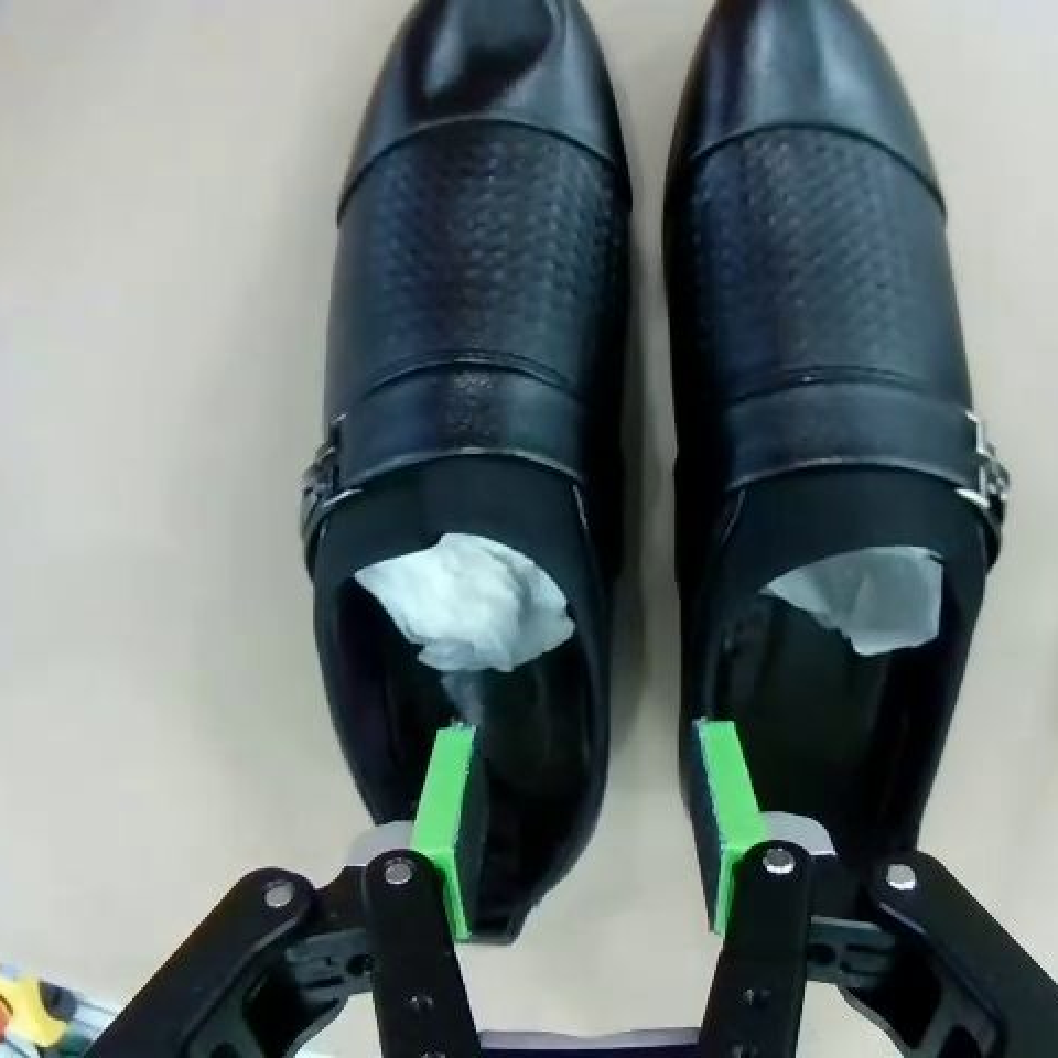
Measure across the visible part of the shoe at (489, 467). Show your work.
True size ≈ 7.2 cm
Endpoints: (315, 461), (619, 472)
Size in pixels = sqrt((619 - 315)^2 + (472 - 461)^2) = 304 px
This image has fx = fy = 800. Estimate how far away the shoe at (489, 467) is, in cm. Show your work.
Depth = focal length * true size / size in pixels = 800 * 7.2 / 304 = 18.9 cm
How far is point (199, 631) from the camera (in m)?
0.268
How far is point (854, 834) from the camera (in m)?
0.213
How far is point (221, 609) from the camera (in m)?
0.266
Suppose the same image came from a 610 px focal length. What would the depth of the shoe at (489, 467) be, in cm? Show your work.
Depth = focal length * true size / size in pixels = 610 * 7.2 / 304 = 14.4 cm
